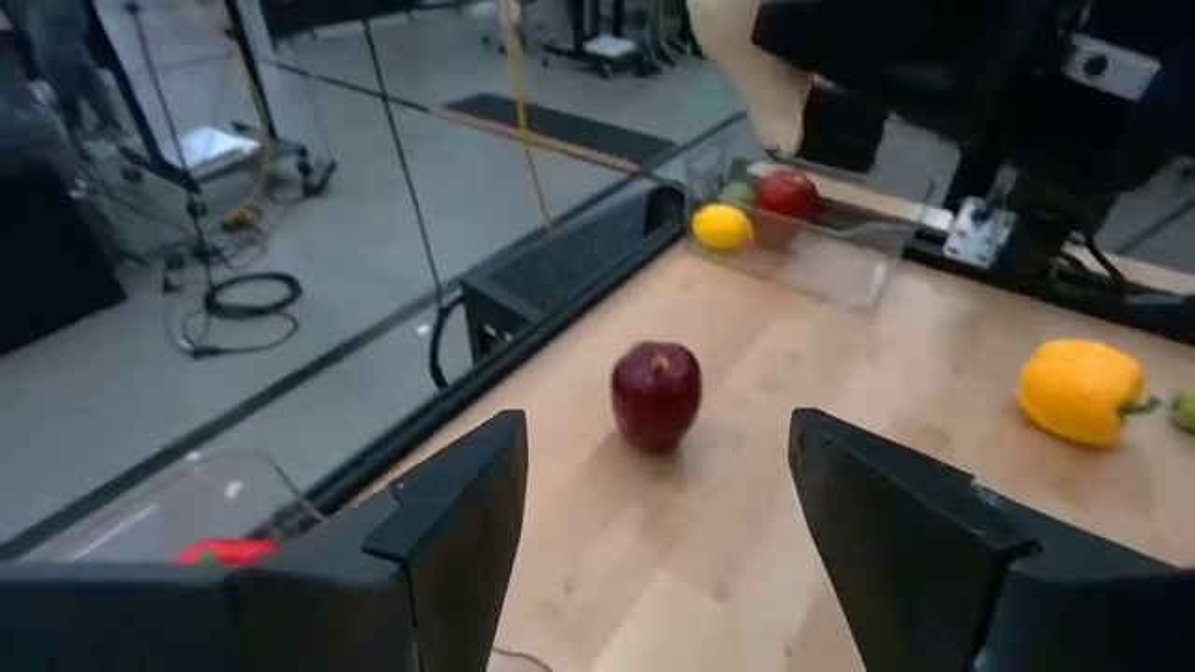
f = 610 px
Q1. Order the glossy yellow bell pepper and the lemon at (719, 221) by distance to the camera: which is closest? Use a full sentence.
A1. When the glossy yellow bell pepper and the lemon at (719, 221) are compared by distance to the camera, the closer is the glossy yellow bell pepper.

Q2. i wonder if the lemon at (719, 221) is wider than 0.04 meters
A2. Yes

